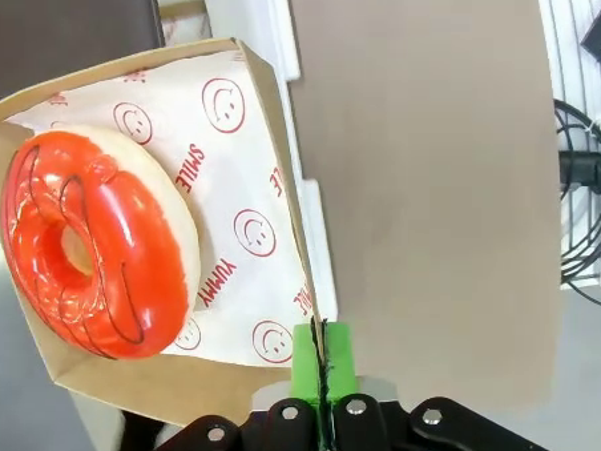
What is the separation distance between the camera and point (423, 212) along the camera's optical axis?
47.8 centimetres

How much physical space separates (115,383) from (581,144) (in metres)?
0.583

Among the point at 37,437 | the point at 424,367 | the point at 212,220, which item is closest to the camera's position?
the point at 212,220

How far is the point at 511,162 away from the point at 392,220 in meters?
0.134

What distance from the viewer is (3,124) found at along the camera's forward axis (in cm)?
17.5

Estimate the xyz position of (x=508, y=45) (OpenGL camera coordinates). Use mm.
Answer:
(202, 171, -413)

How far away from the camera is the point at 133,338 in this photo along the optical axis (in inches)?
6.12

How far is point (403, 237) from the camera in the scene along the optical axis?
48.9 centimetres

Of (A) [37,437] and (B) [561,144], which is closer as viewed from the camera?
(B) [561,144]

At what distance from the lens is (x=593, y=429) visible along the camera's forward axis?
1154mm

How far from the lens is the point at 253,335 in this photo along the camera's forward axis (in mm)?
182

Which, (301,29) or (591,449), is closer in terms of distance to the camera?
(301,29)

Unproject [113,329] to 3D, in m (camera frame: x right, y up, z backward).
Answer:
(-0.064, -0.036, -0.154)

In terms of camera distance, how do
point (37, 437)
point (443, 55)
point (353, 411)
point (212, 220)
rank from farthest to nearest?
point (37, 437), point (443, 55), point (212, 220), point (353, 411)

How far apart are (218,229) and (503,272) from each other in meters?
0.403

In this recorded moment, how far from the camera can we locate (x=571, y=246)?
22.54 inches

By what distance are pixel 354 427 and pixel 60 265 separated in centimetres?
12.3

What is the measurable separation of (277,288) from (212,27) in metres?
0.370

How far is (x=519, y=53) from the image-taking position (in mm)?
413

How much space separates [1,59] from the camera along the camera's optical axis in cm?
29.7

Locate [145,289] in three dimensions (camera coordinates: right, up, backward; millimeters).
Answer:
(-49, -20, -146)

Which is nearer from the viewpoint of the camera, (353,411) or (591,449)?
(353,411)
